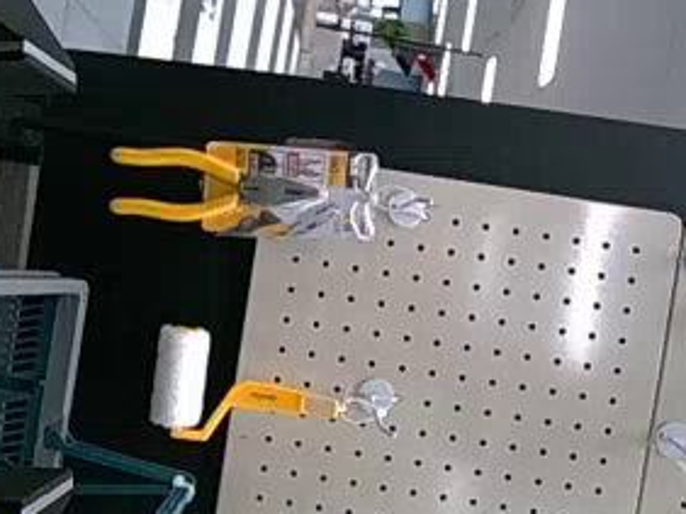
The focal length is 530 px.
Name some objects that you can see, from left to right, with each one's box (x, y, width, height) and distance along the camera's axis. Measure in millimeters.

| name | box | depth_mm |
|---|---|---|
| paint roller | [151, 324, 194, 117] | 430 |
| metal pegboard hook | [341, 378, 60, 60] | 498 |
| metal pegboard hook | [348, 185, 87, 56] | 495 |

